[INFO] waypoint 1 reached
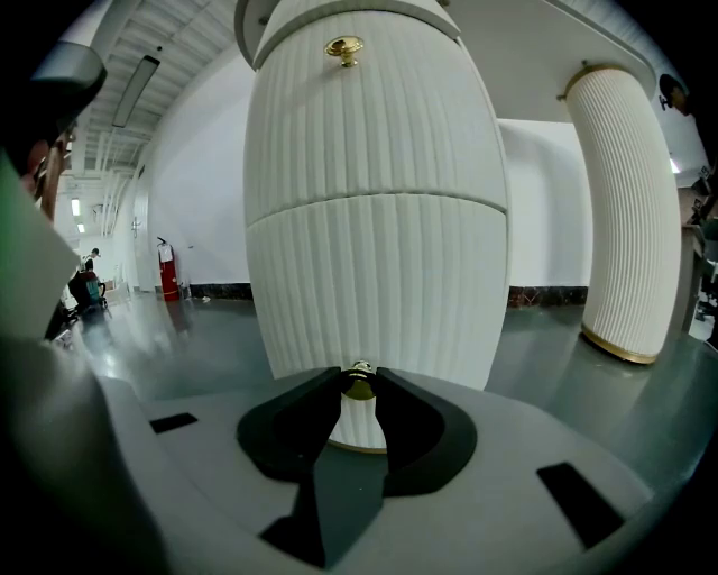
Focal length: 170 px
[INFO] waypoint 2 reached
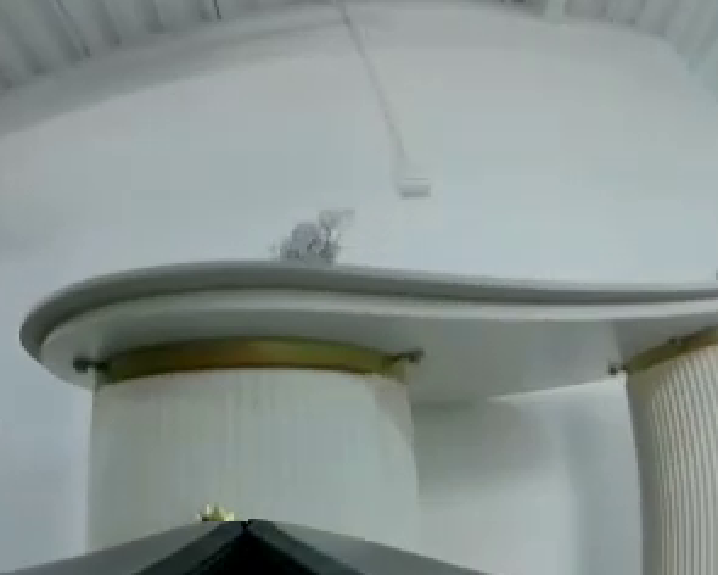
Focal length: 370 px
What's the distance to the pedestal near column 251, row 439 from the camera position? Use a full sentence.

From the look of it, the pedestal near column 251, row 439 is 23.2 cm from the camera.

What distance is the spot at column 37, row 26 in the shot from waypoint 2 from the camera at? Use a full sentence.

The depth at the spot at column 37, row 26 in the shot from waypoint 2 is 123.1 cm.

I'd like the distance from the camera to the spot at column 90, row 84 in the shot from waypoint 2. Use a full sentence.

The camera is separated from the spot at column 90, row 84 in the shot from waypoint 2 by 135.0 cm.

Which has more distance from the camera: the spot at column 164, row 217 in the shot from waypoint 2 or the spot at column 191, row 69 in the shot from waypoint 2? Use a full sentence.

Seen from the camera, of the spot at column 191, row 69 in the shot from waypoint 2 and the spot at column 164, row 217 in the shot from waypoint 2 the further one is the spot at column 191, row 69 in the shot from waypoint 2.

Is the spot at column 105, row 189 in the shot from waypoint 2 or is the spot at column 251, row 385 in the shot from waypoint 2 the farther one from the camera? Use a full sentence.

From the camera's viewpoint, the farther of the spot at column 105, row 189 in the shot from waypoint 2 and the spot at column 251, row 385 in the shot from waypoint 2 is the spot at column 105, row 189 in the shot from waypoint 2.

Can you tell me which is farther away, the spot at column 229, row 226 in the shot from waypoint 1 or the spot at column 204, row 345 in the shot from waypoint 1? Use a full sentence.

When the spot at column 229, row 226 in the shot from waypoint 1 and the spot at column 204, row 345 in the shot from waypoint 1 are compared by camera distance, the farther is the spot at column 229, row 226 in the shot from waypoint 1.

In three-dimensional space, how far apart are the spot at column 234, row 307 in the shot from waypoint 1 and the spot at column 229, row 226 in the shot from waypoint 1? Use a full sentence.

The spot at column 229, row 226 in the shot from waypoint 1 lies at a distance from the spot at column 234, row 307 in the shot from waypoint 1 of about 43.9 cm.

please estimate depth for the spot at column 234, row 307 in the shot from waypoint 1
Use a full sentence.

The spot at column 234, row 307 in the shot from waypoint 1 lies at roughly 72.8 cm from the camera.

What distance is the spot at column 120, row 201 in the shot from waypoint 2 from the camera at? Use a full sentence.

The estimated depth of the spot at column 120, row 201 in the shot from waypoint 2 from the camera is 101.4 cm.

